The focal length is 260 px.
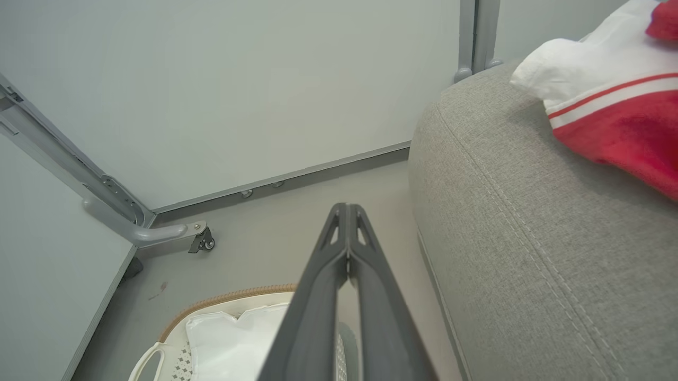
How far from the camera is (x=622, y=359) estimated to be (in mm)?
124

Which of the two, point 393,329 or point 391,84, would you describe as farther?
point 391,84

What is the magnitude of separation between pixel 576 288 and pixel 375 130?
0.558 metres

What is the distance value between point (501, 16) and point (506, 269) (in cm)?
55.6

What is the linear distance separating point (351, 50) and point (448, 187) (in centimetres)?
39.9

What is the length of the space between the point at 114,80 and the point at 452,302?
0.744 m

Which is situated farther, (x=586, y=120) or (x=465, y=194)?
(x=465, y=194)

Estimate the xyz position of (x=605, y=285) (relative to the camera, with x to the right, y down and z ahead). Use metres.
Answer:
(0.154, 0.055, 0.142)

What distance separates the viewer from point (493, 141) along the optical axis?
243mm

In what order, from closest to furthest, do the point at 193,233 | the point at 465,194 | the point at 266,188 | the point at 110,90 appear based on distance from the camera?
1. the point at 465,194
2. the point at 110,90
3. the point at 193,233
4. the point at 266,188

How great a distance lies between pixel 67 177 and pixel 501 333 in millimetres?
835

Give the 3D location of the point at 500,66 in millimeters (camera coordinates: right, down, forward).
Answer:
(211, -162, 330)

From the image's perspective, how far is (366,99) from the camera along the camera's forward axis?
60.6 centimetres

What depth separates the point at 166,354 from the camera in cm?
39.5

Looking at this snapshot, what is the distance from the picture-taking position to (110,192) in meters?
0.702

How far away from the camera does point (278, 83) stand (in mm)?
566

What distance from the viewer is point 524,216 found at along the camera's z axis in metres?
0.192

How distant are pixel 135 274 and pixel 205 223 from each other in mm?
275

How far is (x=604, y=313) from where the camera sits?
13.7 cm

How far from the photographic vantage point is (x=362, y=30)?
1.666 ft

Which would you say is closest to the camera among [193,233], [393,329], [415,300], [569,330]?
[393,329]

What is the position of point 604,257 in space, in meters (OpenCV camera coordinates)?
(0.159, 0.041, 0.148)
